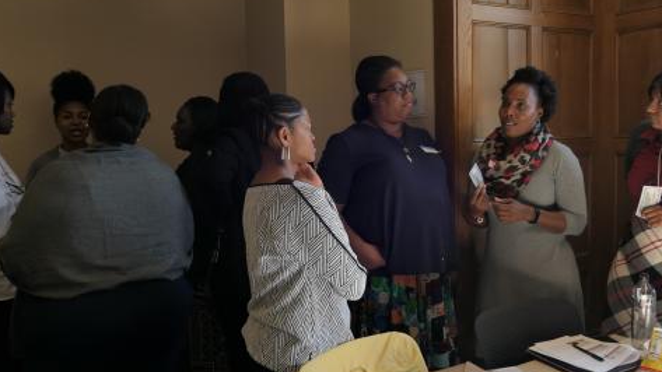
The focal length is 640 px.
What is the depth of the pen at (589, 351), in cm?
186.6
